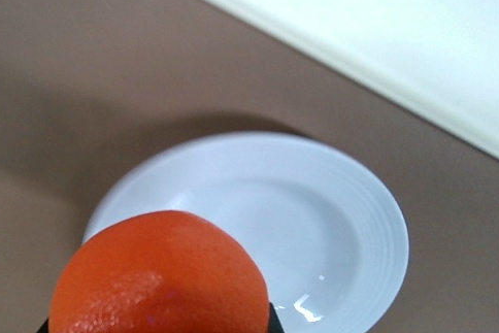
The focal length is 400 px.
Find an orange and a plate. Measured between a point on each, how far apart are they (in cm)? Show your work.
Orange: pixel (160, 312), depth ~ 11.7 cm
Plate: pixel (320, 225), depth ~ 27.7 cm
Gap in the image plane ~ 9.8 cm
Depth gap = 27.7 - 11.7 = 16.0 cm
Total distance = sqrt(gap in the image plane**2 + depth gap**2) = sqrt(9.8**2 + 16.0**2) = 18.8 cm
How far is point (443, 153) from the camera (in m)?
0.258
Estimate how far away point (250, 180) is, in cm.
25.7
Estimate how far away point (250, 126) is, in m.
0.252
